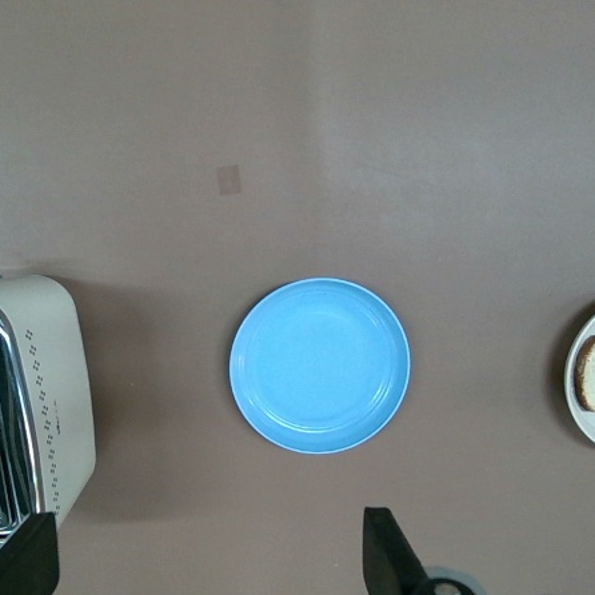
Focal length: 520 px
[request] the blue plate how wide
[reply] About 7.8 in, judging by the image.
